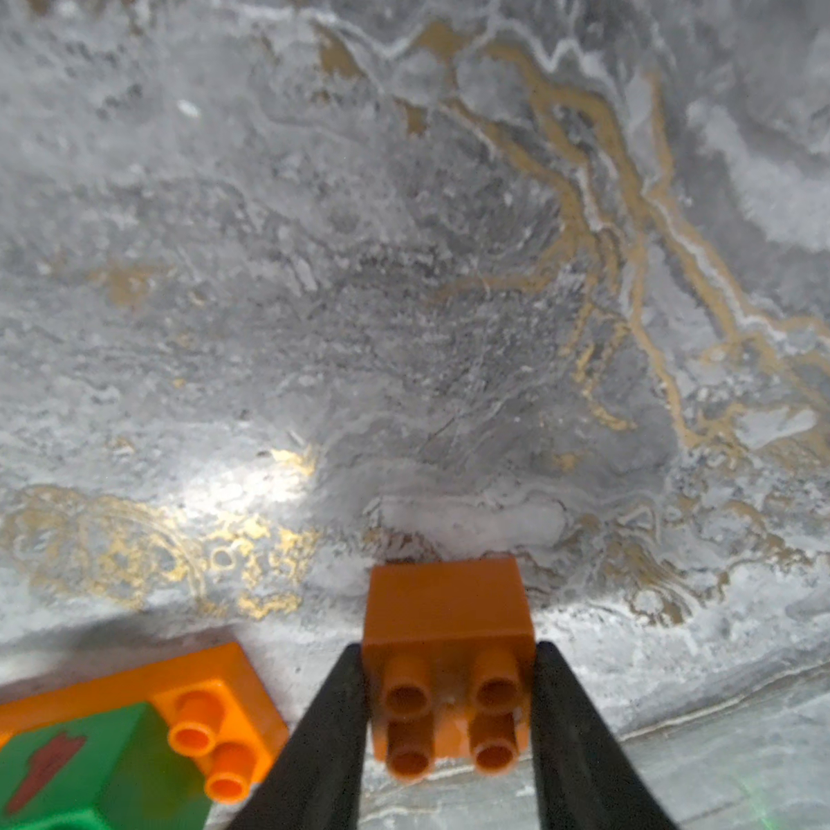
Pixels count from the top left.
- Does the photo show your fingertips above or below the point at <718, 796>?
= above
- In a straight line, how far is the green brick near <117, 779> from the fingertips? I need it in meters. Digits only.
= 0.065
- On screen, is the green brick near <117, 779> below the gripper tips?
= yes
